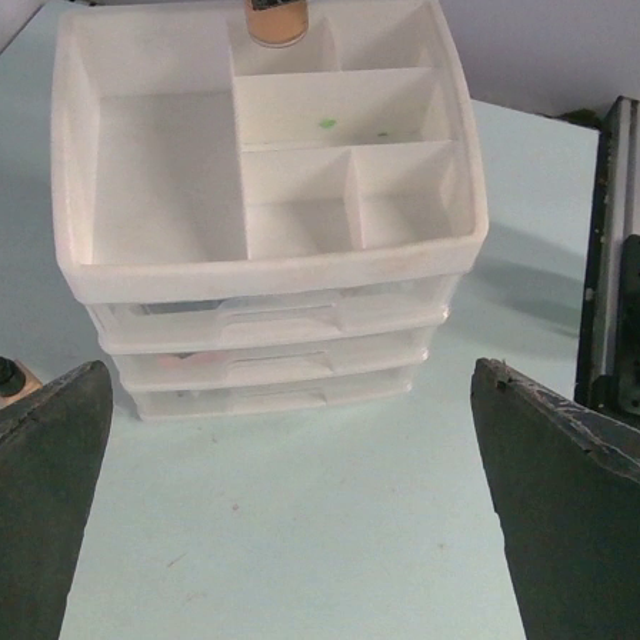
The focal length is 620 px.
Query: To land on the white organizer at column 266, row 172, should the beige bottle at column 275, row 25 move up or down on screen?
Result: Down
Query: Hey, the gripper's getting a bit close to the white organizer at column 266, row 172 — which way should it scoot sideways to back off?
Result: Right
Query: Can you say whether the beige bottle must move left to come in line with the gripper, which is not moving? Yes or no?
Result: No
